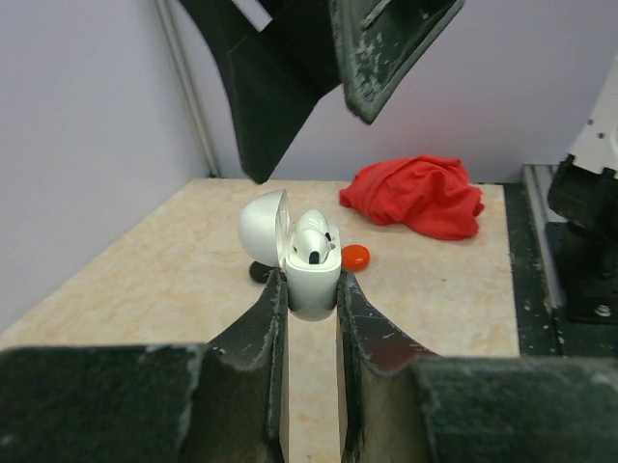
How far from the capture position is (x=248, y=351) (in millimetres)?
76

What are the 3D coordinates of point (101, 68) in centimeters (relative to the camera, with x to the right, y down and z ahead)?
(-38.9, -30.2, 68.5)

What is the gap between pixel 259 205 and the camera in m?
0.135

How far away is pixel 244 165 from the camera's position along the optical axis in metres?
0.176

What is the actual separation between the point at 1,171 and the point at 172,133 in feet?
1.218

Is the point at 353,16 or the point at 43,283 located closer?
the point at 353,16

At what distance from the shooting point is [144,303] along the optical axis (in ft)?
1.870

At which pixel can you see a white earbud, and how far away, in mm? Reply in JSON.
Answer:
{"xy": [314, 242], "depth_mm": 132}

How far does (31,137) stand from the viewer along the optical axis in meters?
0.584

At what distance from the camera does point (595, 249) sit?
0.442 m

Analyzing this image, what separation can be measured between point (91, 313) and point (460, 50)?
754 millimetres

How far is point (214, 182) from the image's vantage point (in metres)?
0.905

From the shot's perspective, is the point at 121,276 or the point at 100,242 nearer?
the point at 121,276

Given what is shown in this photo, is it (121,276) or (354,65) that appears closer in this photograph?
(354,65)

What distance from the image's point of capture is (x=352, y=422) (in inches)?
3.20

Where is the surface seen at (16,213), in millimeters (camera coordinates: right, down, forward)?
(-457, -28, 573)

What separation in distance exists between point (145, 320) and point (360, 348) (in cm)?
53.4
